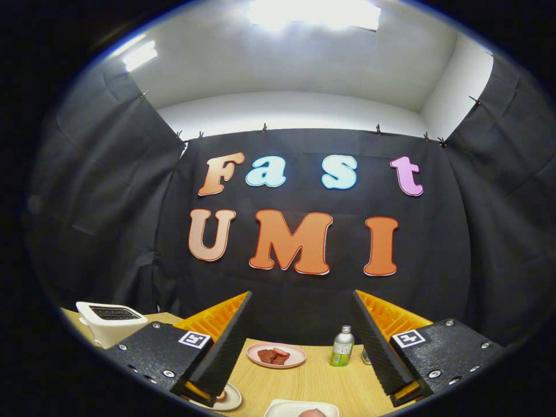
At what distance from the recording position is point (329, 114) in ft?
5.487

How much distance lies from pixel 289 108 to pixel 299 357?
7.378 feet

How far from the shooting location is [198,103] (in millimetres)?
2187

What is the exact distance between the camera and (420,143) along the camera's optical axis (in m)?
1.090

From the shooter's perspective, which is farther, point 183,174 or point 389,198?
point 183,174

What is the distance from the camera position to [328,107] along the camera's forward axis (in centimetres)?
174.5

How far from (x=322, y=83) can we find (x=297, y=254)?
7.462ft

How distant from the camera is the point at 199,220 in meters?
1.084

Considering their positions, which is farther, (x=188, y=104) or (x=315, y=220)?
(x=188, y=104)

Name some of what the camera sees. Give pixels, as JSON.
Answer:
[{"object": "wooden table", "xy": [311, 379]}]

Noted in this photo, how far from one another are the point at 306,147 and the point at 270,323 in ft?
3.920

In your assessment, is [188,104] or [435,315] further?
[188,104]

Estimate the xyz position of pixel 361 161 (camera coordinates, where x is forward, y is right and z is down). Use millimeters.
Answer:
(1056, 500, -341)

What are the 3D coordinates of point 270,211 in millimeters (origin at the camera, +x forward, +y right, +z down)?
(972, -38, 18)

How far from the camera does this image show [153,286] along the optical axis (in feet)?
3.033

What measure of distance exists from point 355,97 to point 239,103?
1.467 meters

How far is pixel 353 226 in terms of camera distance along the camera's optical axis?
84.8 centimetres

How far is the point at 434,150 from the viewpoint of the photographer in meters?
1.018
